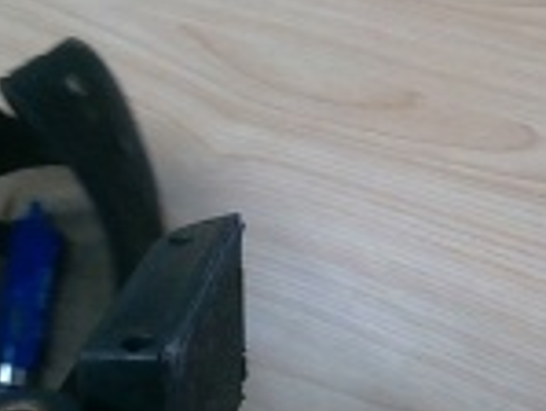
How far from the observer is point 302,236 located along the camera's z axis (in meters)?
0.236

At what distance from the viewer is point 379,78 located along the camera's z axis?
270 millimetres

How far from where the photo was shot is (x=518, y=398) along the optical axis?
0.192 metres

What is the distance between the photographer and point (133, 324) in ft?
0.265

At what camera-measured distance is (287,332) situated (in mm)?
217

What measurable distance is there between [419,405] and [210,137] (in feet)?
0.385

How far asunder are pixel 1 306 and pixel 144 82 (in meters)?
0.100

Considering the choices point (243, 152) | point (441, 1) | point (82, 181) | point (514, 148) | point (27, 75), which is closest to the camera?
point (82, 181)

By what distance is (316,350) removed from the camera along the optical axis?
21.2 centimetres

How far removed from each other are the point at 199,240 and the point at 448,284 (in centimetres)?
12.5

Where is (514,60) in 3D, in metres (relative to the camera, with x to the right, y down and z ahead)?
(0.081, -0.048, 0.263)

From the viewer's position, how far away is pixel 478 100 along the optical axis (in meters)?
0.255

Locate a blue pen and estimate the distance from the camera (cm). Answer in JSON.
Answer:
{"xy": [27, 288], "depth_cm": 23.1}

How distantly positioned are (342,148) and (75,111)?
0.296ft

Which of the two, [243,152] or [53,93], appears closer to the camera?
[53,93]

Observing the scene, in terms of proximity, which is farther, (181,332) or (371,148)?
(371,148)

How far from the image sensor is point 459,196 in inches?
9.19

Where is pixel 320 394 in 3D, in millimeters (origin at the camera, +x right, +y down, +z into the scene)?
(13, 49, 204)
